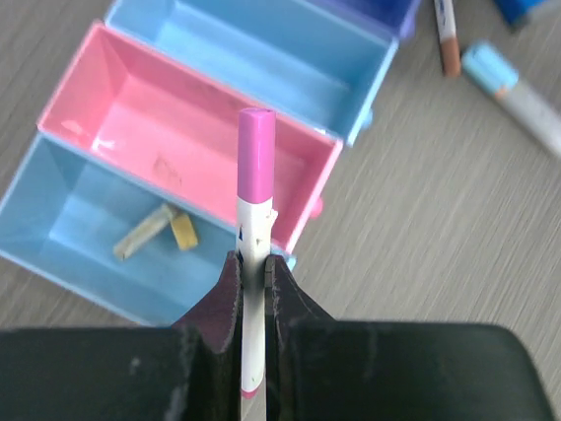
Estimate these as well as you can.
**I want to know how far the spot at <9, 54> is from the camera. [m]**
0.291 m

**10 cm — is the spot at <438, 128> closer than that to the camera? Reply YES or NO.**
NO

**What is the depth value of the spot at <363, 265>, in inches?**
12.1 in

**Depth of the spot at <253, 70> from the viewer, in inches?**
12.1 in

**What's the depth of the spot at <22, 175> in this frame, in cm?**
21.7 cm

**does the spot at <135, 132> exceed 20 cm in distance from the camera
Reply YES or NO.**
YES

